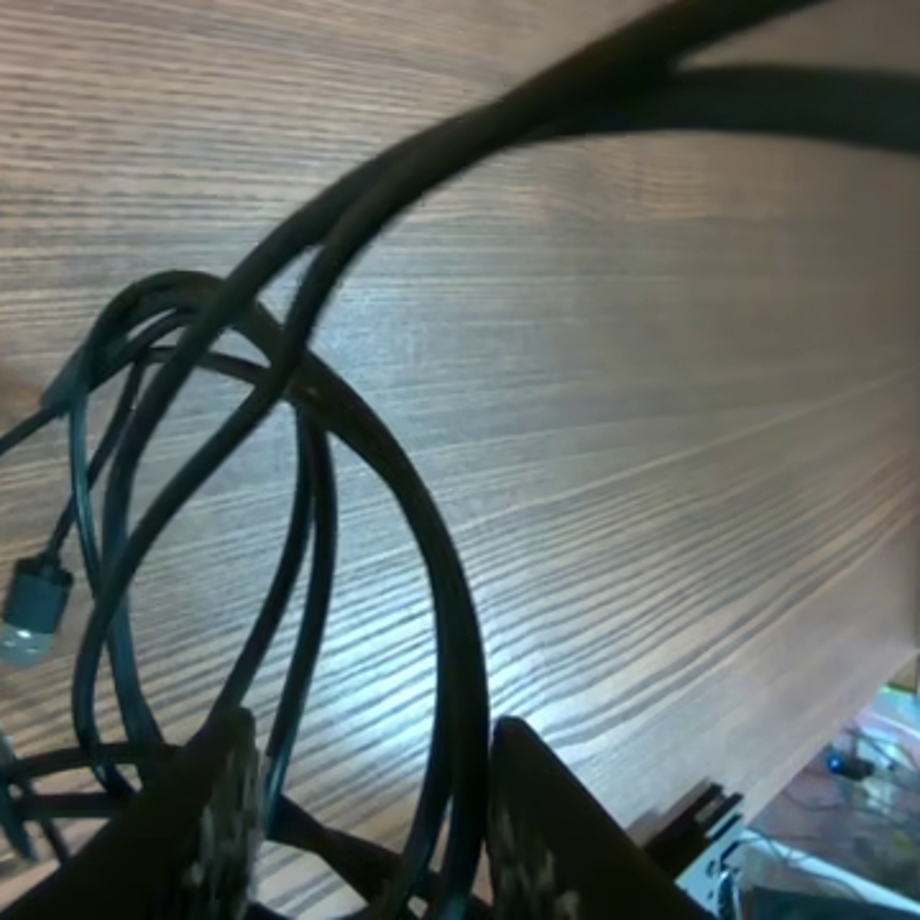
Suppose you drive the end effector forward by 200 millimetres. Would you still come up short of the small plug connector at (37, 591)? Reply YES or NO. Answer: NO
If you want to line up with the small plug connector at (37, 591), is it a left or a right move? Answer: left
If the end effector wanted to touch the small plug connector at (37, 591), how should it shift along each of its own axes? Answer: 91 millimetres to the left; 55 millimetres down; 111 millimetres forward
